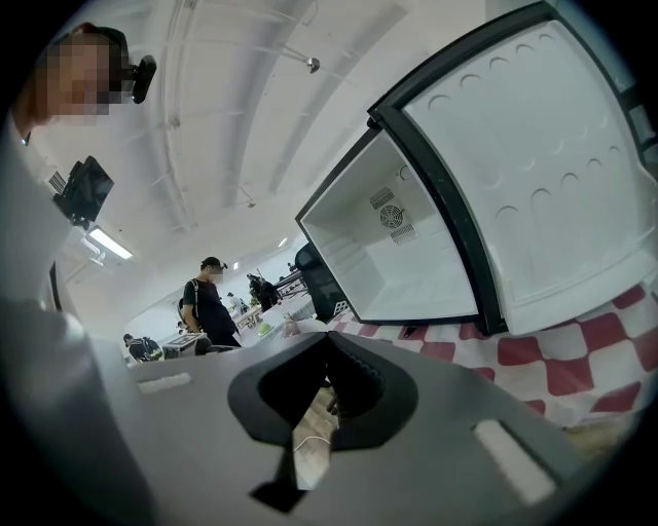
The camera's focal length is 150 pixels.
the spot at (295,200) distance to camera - 504 cm
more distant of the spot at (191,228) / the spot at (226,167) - The spot at (191,228)
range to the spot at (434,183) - 19 cm
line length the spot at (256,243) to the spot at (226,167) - 259 cm
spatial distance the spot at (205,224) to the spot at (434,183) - 523 cm
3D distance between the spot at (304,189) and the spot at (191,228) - 374 cm
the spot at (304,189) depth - 507 cm
